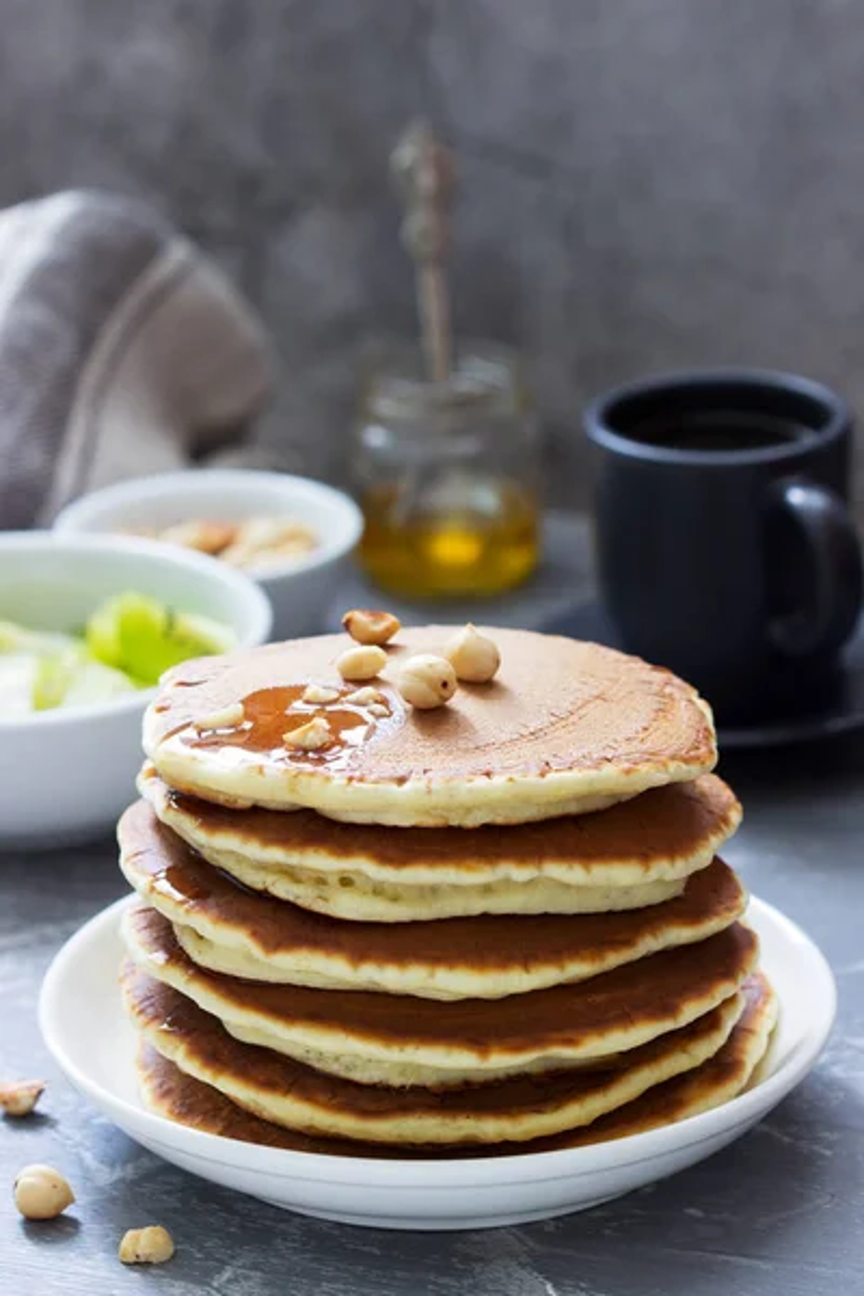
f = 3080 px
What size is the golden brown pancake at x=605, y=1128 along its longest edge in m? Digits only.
0.126
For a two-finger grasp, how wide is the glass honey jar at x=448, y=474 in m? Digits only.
0.058
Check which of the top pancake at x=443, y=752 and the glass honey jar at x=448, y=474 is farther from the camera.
glass honey jar
